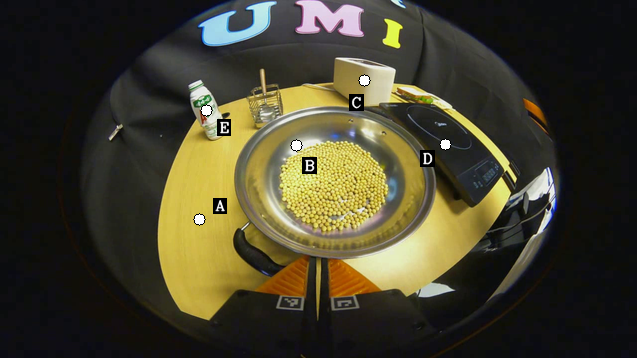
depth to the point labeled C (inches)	13.4
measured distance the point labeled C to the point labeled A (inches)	21.0
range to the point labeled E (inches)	11.4
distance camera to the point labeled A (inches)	8.8
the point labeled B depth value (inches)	10.7
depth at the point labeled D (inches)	10.2
